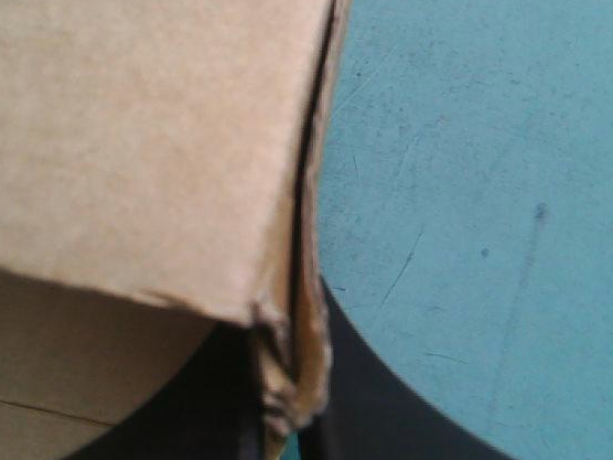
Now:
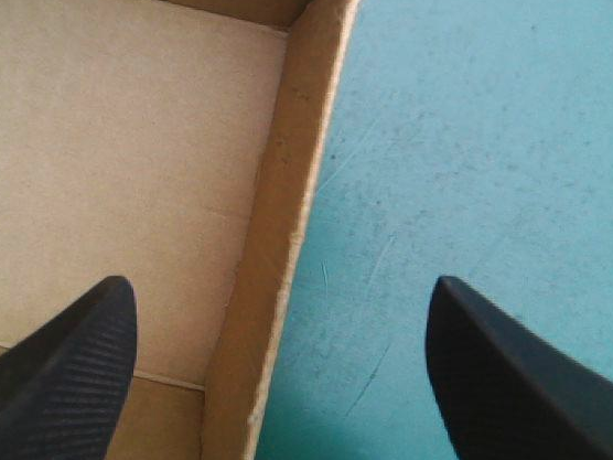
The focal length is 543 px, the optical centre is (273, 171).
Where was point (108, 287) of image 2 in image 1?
on the gripper
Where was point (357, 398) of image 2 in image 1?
[396, 280]
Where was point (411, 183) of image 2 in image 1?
[429, 94]
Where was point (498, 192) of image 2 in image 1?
[507, 101]
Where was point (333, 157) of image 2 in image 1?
[359, 74]
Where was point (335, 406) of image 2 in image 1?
[375, 288]
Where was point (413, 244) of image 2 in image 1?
[436, 143]
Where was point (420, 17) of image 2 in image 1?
out of view
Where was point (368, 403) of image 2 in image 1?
[407, 284]
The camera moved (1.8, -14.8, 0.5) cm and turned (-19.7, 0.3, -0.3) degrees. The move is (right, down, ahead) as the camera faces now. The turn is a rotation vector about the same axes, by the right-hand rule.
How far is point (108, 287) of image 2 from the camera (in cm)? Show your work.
Match in image 1: it moves with the camera, so can't triangulate
Estimated depth ≈ 11.0 cm
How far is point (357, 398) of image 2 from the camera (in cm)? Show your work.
Match in image 1: (396, 280)
Lens distortion: small
With the camera's turn undone = (396, 280) rotated by (19.7, -0.3, 0.3) degrees = (392, 92)
Shift in y = 92 − 398 = -306 px
Pixels from centre = 92 − 171 = -79 px
Depth = (focal length × move down − pixels from centre × move ahead) ÷ shift = (543 × (-14.8) − (-79) × 0.5) ÷ (-306) = (-8036.4 − (-39.5)) ÷ (-306) = -7996.9 ÷ (-306) = 26.1 cm
